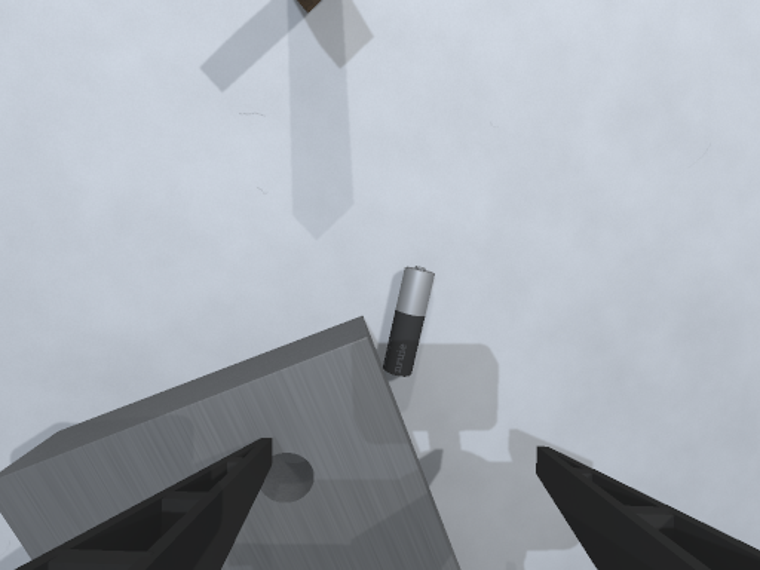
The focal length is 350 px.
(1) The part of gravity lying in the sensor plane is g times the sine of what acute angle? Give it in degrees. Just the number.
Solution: 10
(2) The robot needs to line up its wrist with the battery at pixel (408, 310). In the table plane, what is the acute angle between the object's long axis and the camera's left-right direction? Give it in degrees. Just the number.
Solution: 78
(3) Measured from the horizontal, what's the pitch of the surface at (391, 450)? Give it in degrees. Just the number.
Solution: 0
